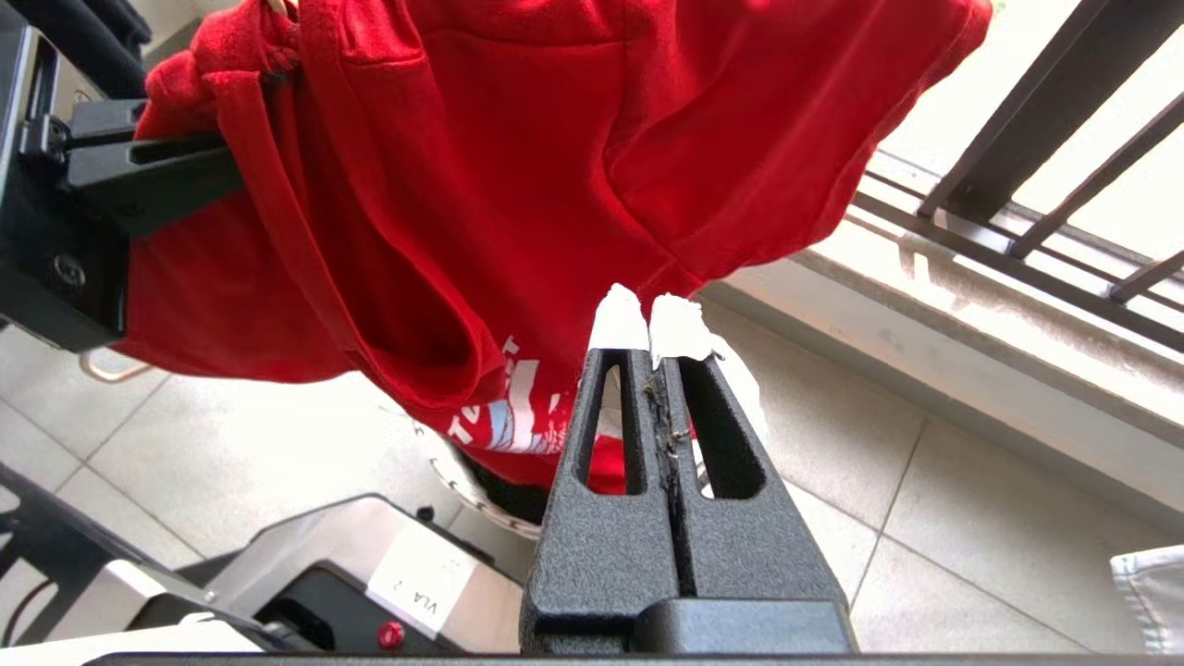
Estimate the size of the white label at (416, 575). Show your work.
Real span ≈ 10.4 cm
Opposite edges: (384, 556), (457, 599)
Span in the image = √((457 - 384)² + (599 - 556)²) = 85 px
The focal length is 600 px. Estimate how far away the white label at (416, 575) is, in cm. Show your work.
Depth = focal length · real span / span in the image = 600 · 10.4 / 85 = 73.4 cm
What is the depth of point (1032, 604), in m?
0.896
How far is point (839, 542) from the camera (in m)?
0.948
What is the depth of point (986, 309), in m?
0.820
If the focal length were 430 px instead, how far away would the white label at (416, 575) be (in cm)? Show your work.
Depth = focal length · real span / span in the image = 430 · 10.4 / 85 = 52.6 cm
